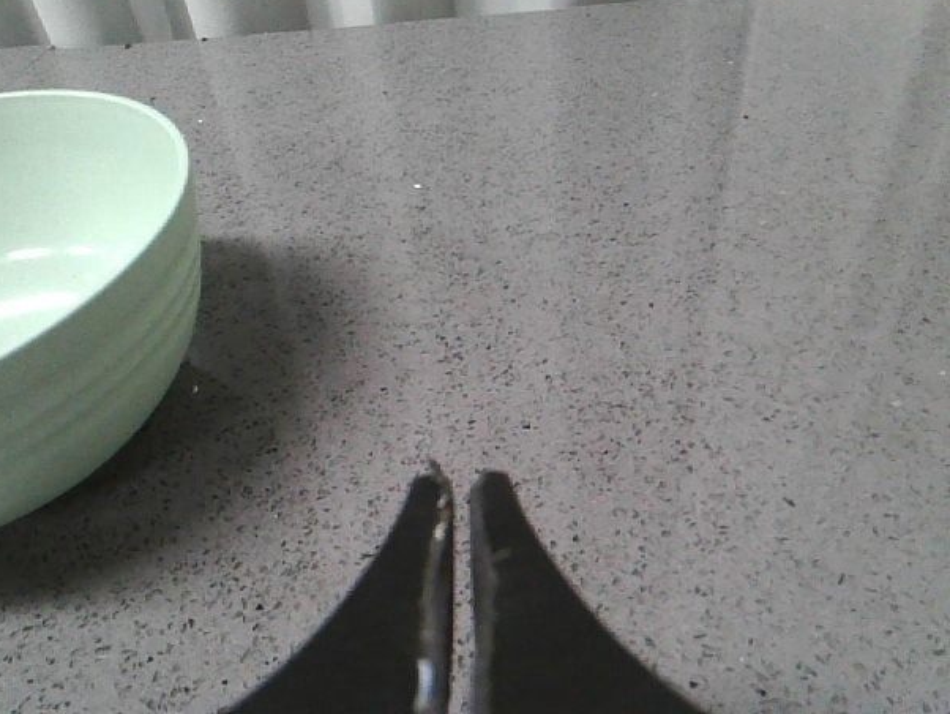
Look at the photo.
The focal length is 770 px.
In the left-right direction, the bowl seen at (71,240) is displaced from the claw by 16.3 centimetres to the left.
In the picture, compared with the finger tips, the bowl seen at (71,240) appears higher.
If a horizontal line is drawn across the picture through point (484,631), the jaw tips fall above it.
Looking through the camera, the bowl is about 34.0 centimetres away.
